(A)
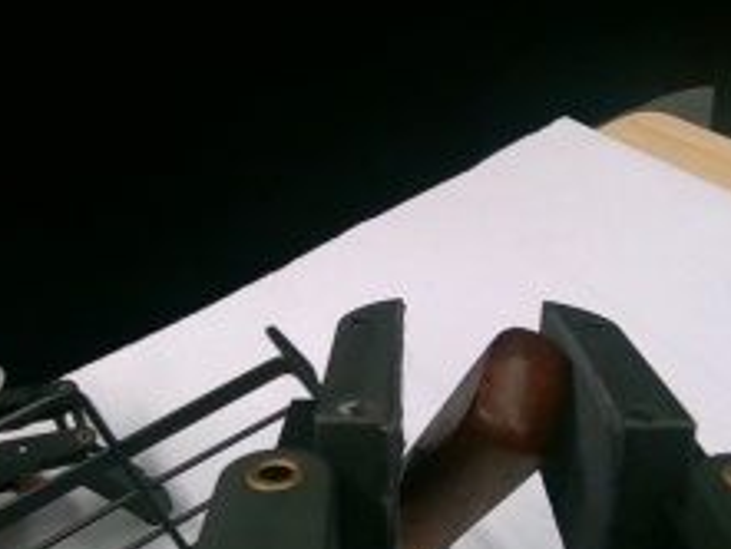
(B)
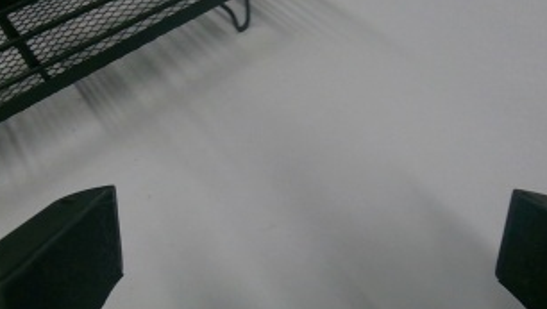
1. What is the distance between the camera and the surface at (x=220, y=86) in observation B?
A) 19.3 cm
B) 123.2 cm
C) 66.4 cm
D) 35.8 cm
A)
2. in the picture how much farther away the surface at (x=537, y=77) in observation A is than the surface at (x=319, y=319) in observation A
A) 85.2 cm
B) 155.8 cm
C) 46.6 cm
A)
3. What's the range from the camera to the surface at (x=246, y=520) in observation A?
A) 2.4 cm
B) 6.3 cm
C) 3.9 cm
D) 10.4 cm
B)
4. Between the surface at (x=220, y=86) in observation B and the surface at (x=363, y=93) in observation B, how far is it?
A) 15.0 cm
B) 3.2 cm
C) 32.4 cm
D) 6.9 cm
D)
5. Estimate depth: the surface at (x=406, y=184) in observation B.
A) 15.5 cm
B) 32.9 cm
A)
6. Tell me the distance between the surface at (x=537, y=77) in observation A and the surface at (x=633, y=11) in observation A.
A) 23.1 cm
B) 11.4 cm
A)
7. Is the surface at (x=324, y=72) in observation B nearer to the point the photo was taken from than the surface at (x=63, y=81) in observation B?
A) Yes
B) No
B)
